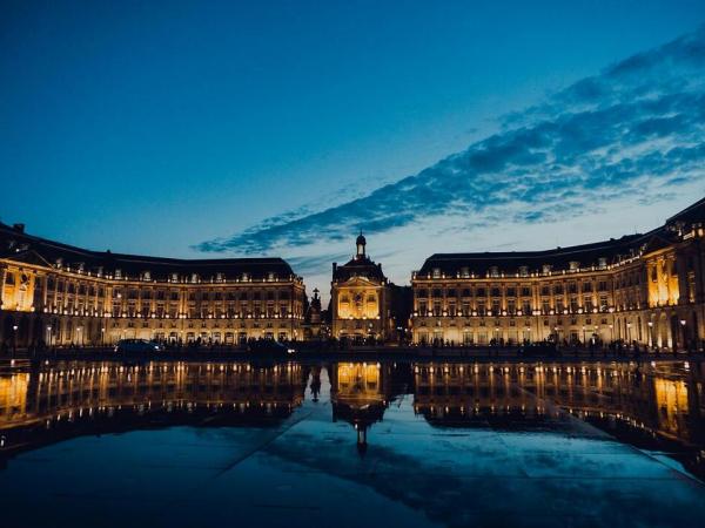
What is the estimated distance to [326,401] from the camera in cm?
1523

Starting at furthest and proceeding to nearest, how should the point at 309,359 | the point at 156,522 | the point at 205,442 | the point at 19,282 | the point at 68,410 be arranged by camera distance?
the point at 19,282 → the point at 309,359 → the point at 68,410 → the point at 205,442 → the point at 156,522

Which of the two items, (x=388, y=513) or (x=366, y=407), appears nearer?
(x=388, y=513)

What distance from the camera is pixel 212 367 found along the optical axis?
3142 centimetres

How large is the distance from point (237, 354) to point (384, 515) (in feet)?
150

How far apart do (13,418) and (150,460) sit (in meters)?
5.87

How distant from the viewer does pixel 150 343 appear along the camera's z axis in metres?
55.9

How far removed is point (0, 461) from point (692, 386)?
840 inches

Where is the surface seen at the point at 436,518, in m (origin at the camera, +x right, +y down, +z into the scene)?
(0.89, 2.70, 5.78)

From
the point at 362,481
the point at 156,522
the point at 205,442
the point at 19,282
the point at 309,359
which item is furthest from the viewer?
the point at 19,282

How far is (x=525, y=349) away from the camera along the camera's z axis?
161 ft

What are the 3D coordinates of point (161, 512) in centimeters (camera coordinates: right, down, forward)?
(-206, 268, 587)

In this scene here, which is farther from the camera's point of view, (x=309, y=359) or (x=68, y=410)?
(x=309, y=359)

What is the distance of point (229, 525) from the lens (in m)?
5.51

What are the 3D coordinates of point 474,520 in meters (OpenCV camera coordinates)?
(1.27, 2.69, 5.70)

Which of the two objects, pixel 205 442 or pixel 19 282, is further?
pixel 19 282

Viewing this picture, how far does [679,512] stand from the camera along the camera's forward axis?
598cm

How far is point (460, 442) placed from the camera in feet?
31.2

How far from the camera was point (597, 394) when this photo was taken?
17.5m

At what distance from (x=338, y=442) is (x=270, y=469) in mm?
2109

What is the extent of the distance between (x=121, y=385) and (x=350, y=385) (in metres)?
8.39

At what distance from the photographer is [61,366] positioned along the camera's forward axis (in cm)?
3341

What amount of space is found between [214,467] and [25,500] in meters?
2.36
